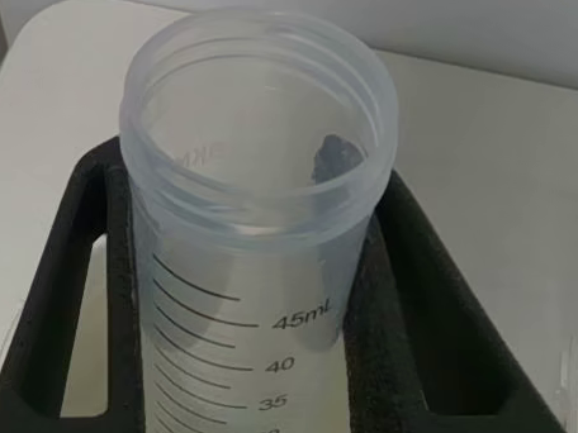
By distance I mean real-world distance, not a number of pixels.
Quick check: how far is the point at (184,345) from the point at (497,93)?
0.219m
i need the depth for the point at (415,67)
0.312m
Of the point at (294,284) and the point at (497,93), is the latter farther from the camera? Return a boolean.
true
